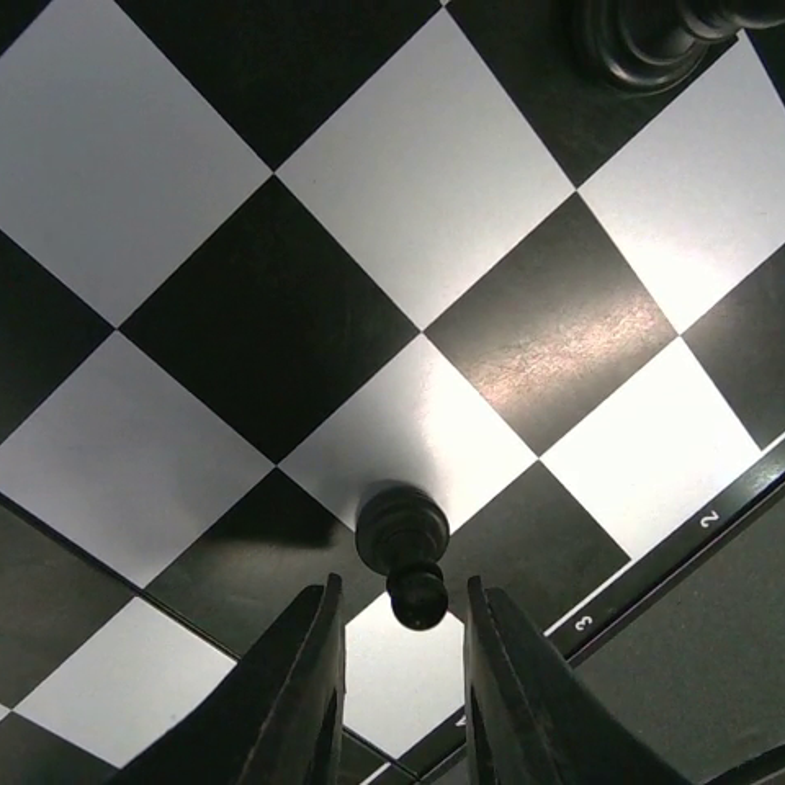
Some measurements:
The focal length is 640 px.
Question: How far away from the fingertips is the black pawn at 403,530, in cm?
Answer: 1.4 cm

